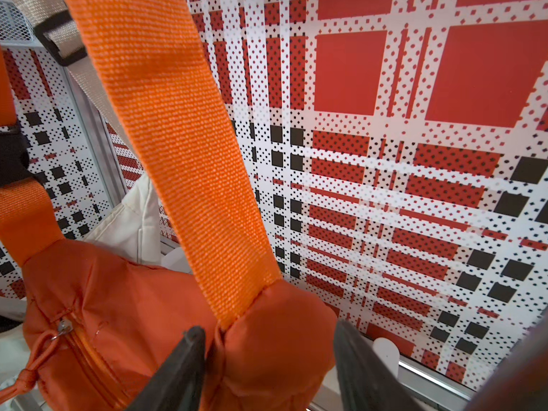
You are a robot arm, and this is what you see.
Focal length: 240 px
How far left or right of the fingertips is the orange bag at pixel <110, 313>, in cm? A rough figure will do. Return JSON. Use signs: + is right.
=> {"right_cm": -14}
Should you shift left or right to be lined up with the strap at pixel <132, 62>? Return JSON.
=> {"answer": "left"}
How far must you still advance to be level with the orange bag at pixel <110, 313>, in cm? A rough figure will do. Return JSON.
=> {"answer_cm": 9}
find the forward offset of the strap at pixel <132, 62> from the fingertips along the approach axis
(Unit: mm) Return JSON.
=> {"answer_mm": 18}
